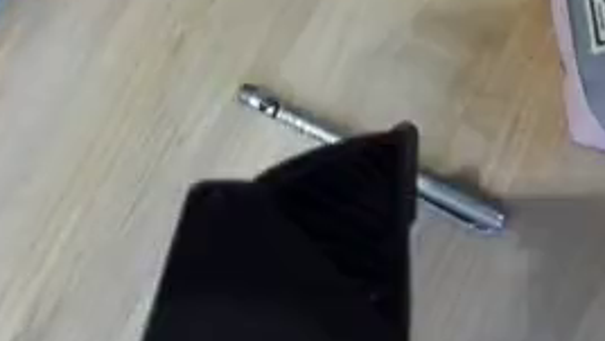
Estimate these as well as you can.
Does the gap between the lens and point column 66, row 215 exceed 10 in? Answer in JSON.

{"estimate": true}

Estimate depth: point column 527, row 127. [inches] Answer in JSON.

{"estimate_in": 14.5}

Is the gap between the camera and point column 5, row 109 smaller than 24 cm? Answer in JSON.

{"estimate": false}

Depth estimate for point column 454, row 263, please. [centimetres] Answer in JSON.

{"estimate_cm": 37.1}

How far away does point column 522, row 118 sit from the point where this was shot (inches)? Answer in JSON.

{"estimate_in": 14.6}

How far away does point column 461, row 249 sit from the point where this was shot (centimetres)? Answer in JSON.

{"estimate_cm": 37.1}

